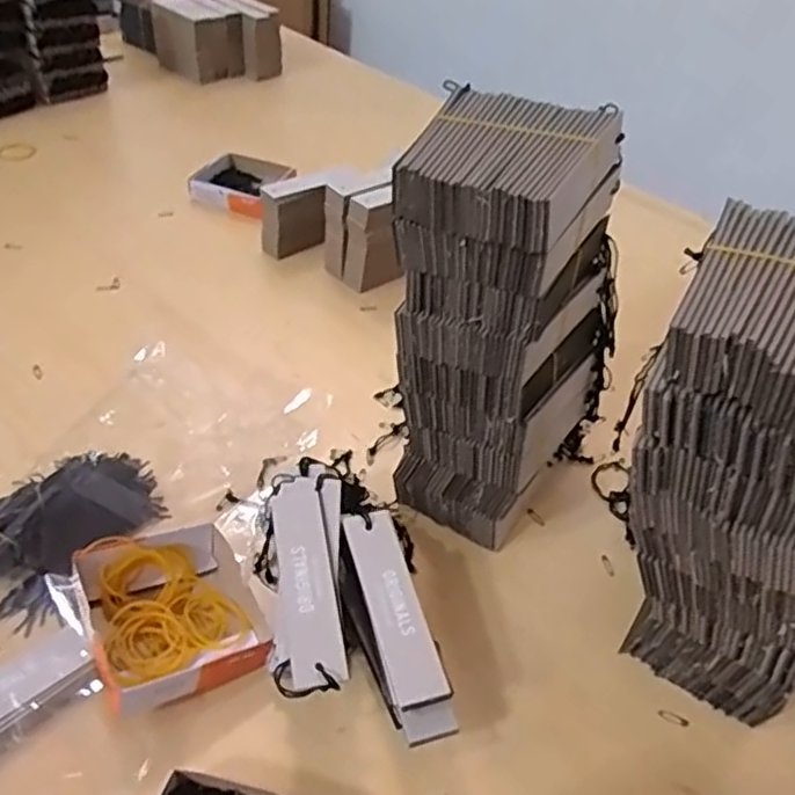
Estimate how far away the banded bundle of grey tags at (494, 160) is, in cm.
44.5
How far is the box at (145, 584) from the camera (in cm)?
48.4
